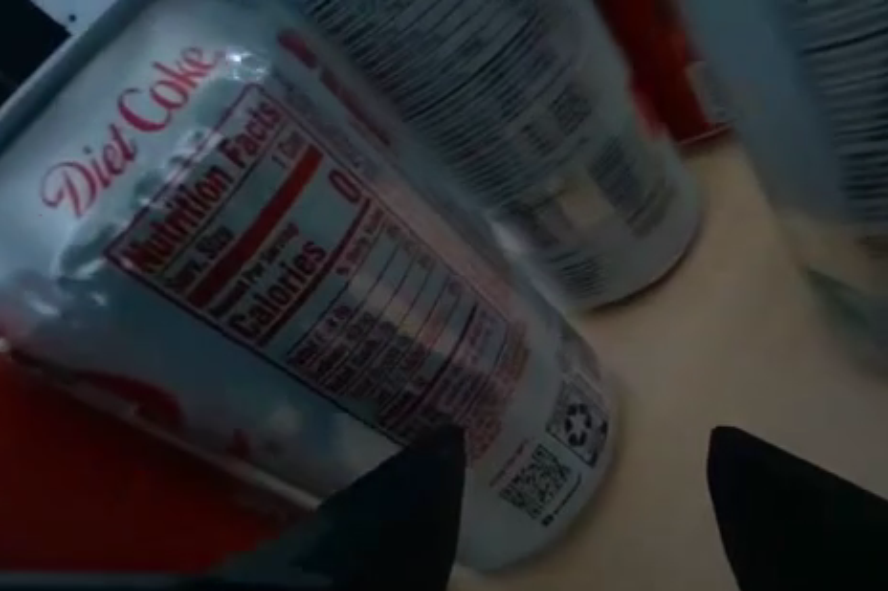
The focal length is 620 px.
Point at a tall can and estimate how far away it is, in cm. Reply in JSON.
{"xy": [190, 238], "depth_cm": 7.7}
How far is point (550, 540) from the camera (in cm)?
14.2
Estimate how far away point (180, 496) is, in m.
0.101
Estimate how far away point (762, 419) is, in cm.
12.8
